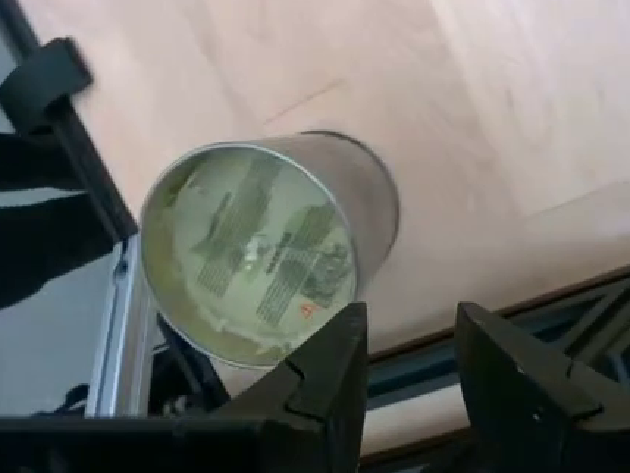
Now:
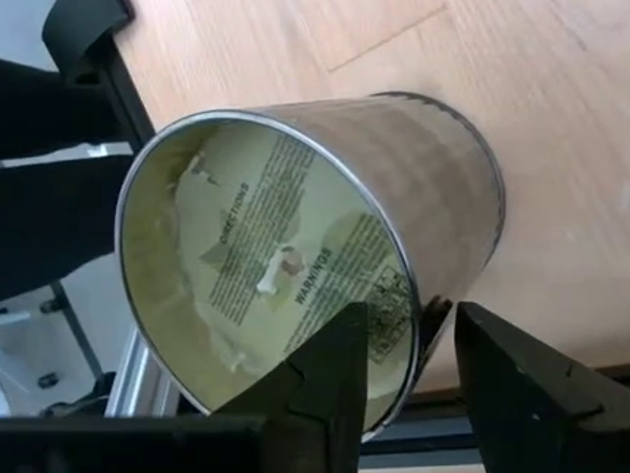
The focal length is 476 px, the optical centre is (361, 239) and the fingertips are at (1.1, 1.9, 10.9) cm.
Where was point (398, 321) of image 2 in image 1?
[339, 275]
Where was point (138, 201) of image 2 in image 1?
[154, 207]
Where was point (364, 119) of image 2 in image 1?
[312, 146]
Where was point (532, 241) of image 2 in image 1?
[418, 231]
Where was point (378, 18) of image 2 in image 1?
[298, 85]
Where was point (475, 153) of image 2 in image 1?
[374, 174]
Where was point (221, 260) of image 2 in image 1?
[207, 250]
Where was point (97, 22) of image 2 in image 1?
[56, 86]
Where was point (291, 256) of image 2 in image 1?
[263, 240]
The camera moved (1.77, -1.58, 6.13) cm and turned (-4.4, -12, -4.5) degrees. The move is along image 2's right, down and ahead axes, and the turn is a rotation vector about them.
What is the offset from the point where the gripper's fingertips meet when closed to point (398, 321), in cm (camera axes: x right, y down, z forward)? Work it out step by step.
In image 1: (339, 275)
Lens distortion: small
Corrected for the turn = (339, 275) rotated by (4.4, 12, 4.5) degrees = (438, 241)
Disparity in y = 241 - 321 = -80 px
Pixels from centre = 241 - 239 = 2 px
Depth = (focal length * move down - pixels from centre * move ahead) / disparity = (476 * (-1.58) - 2 * 6.13) / (-80) = (-752.08 - 12.26) / (-80) = -764.34 / (-80) = 9.6 cm
Right of the camera = (x - centre x) * depth / focal length = (398 - 361) * 9.6 / 476 = 0.7 cm
Down from the camera = (y - centre y) * depth / focal length = (321 - 239) * 9.6 / 476 = 1.7 cm
From the fingertips = (right, down, depth) - fingertips = (0.7, 1.7, 9.6) - (1.1, 1.9, 10.9) = (-0.4, -0.2, -1.3) cm
Between the fingers? yes
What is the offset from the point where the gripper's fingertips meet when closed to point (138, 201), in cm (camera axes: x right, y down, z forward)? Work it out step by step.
In image 1: (154, 207)
Lens distortion: small
Corrected for the turn = (154, 207) rotated by (4.4, 12, 4.5) degrees = (267, 162)
Disparity in x = 267 - 138 = 129 px
Pixels from centre = 267 - 361 = -94 px
Depth = (focal length * move right - pixels from centre * move ahead) / disparity = (476 * 1.77 - (-94) * 6.13) / 129 = (842.52 - (-576.22)) / 129 = 1418.74 / 129 = 11.0 cm
Right of the camera = (x - centre x) * depth / focal length = (138 - 361) * 11.0 / 476 = -5.2 cm
Down from the camera = (y - centre y) * depth / focal length = (201 - 239) * 11.0 / 476 = -0.9 cm
From the fingertips = (right, down, depth) - fingertips = (-5.2, -0.9, 11.0) - (1.1, 1.9, 10.9) = (-6.3, -2.8, 0.1) cm
Between the fingers? no
